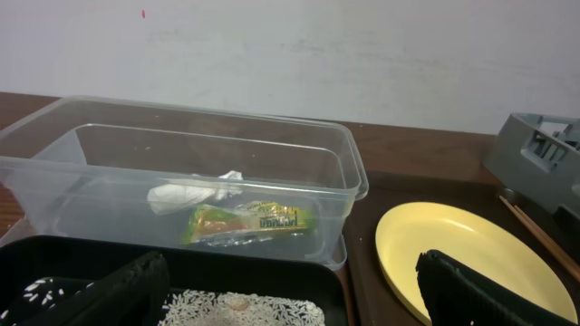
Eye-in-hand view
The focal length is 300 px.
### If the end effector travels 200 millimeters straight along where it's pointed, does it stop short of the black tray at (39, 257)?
no

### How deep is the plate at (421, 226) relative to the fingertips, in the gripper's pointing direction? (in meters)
0.218 meters

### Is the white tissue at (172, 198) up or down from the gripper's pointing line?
down

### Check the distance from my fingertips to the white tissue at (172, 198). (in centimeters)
18.4 centimeters

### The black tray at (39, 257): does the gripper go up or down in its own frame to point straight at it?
down

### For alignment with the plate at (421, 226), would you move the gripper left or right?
right

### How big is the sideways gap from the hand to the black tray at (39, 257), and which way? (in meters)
left: 0.207 meters

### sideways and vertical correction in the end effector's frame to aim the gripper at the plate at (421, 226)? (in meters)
right: 0.159 meters / down: 0.156 meters

